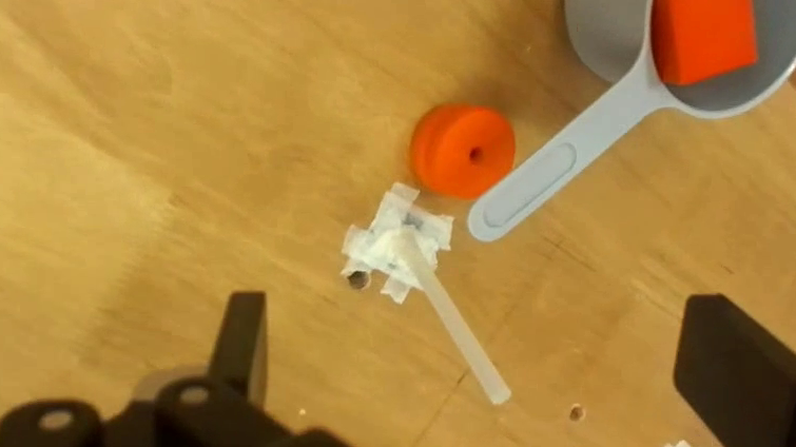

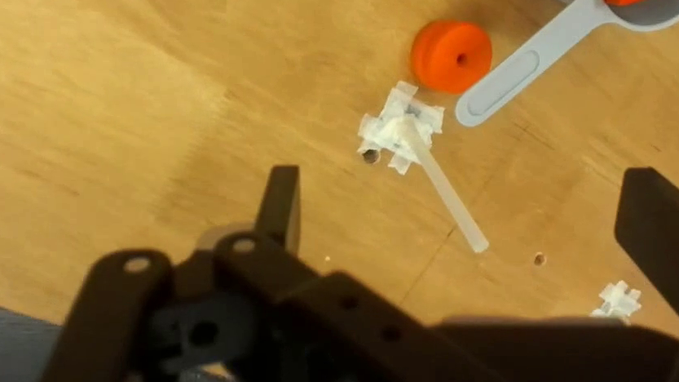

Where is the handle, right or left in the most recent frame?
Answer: Right
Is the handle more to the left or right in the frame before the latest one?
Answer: Right
